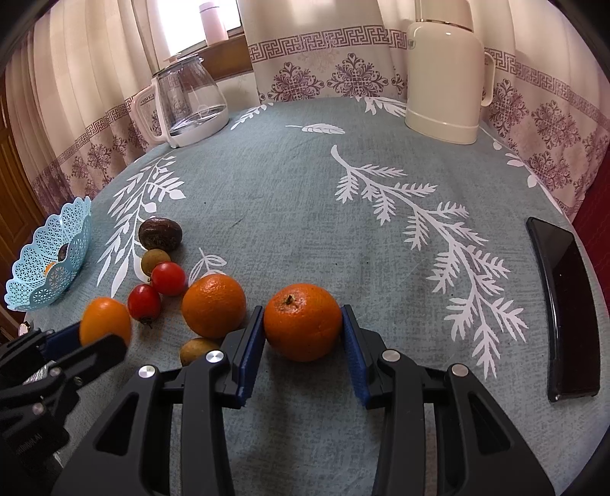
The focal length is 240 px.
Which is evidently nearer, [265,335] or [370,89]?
[265,335]

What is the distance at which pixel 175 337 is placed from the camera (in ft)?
0.448

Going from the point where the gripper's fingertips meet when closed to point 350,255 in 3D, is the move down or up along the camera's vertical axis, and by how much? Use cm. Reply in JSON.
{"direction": "up", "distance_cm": 3.4}

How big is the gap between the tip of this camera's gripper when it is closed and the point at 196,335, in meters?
0.074

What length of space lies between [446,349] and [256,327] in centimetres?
10.3

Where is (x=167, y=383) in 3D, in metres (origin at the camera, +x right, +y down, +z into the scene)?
(-0.049, 0.048, 0.064)

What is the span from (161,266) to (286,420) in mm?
134

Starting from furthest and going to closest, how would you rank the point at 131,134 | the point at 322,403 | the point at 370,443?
1. the point at 131,134
2. the point at 322,403
3. the point at 370,443

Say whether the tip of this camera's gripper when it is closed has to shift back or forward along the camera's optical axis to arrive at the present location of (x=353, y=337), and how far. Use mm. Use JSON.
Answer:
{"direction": "back", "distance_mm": 37}

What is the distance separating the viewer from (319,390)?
0.345ft

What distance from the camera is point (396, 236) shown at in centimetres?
16.3

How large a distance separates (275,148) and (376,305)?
246 mm

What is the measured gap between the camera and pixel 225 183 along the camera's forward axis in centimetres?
25.6

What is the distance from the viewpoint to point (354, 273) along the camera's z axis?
149 millimetres

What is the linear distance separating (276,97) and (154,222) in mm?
478

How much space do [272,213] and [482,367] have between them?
0.649ft

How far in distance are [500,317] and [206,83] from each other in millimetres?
578

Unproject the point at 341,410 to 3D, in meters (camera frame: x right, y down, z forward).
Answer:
(0.019, 0.079, 0.096)

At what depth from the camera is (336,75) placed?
44.7cm

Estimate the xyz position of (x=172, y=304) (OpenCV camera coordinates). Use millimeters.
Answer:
(-99, 40, 155)

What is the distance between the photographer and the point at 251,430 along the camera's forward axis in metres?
0.092

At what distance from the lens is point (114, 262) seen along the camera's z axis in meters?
0.201

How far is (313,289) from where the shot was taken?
11.2cm

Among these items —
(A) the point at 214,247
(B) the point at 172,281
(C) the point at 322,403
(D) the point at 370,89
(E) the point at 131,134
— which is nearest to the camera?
(C) the point at 322,403

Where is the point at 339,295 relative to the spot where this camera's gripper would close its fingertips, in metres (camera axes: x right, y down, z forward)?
(0.021, -0.009, 0.011)

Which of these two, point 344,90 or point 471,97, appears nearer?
point 471,97

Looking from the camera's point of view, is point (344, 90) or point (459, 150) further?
point (344, 90)
